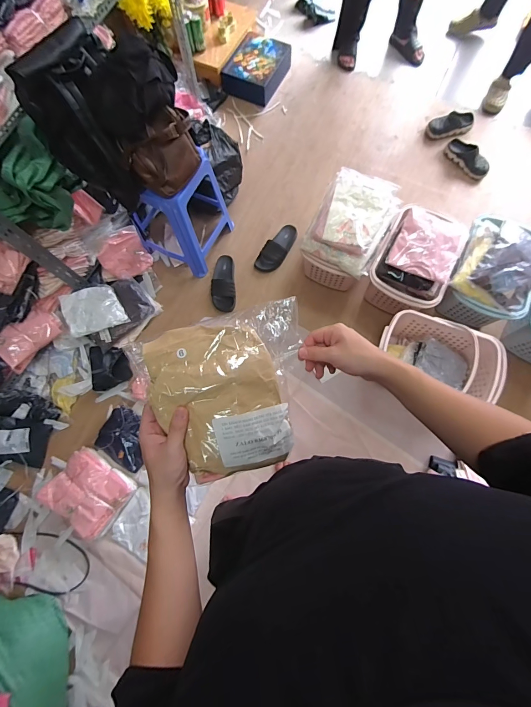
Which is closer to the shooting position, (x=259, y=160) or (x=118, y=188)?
(x=118, y=188)

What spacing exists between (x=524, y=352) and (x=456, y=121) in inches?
48.96

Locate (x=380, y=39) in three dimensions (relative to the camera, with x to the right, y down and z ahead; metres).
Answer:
(0.645, -1.769, 1.845)

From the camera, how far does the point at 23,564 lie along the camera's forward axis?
1.23m

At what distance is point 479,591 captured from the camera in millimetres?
176

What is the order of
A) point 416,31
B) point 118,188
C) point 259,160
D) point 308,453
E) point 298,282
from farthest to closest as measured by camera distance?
point 416,31 > point 259,160 > point 298,282 > point 308,453 > point 118,188

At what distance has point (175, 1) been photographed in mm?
1318

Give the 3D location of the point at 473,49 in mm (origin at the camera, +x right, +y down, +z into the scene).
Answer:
(1253, -1831, 1969)

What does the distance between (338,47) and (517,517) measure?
2.50m

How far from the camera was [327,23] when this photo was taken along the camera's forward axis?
6.412 ft

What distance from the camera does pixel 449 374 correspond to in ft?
4.36

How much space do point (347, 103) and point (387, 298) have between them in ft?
4.04

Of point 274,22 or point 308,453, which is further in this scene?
point 274,22

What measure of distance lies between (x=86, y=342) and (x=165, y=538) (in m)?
1.32

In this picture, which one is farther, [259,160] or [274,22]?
[274,22]

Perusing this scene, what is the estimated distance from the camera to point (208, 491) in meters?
1.33

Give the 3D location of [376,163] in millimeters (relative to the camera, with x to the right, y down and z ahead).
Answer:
(588, -1011, 1737)

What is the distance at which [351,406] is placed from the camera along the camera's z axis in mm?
1405

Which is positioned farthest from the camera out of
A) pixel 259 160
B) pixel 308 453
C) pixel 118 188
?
pixel 259 160

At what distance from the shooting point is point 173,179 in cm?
115.5

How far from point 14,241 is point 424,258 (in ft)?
4.88

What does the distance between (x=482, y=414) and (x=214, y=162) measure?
60.16 inches

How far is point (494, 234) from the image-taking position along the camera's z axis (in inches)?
50.58
